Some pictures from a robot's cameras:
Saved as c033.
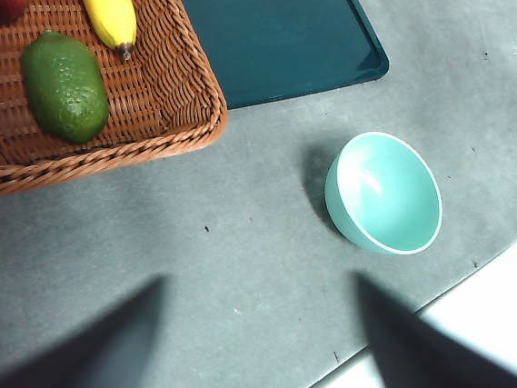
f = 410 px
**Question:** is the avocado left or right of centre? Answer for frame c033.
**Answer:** left

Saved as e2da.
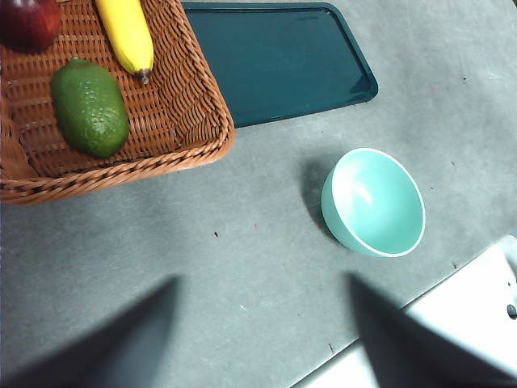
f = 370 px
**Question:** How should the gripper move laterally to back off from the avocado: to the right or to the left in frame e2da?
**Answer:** right

